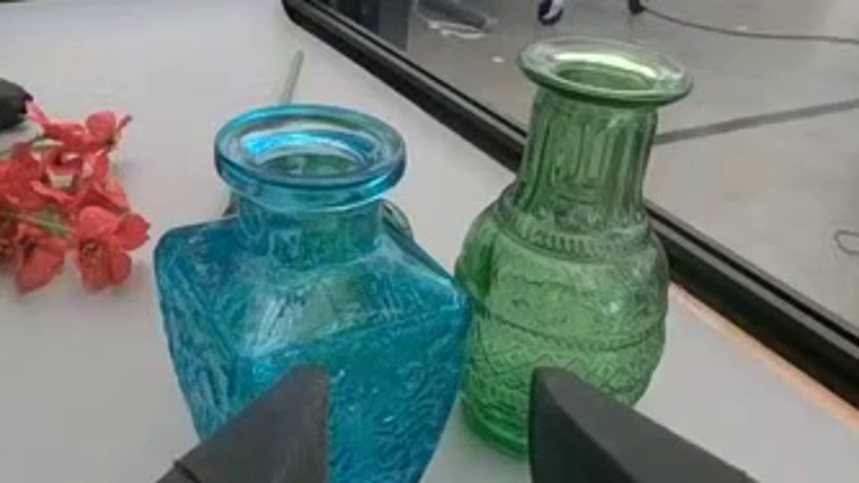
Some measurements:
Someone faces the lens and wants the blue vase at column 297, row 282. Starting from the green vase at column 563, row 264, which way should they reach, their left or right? Right.
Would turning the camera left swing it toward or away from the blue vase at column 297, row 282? Toward.
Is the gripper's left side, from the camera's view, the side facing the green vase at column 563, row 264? No.
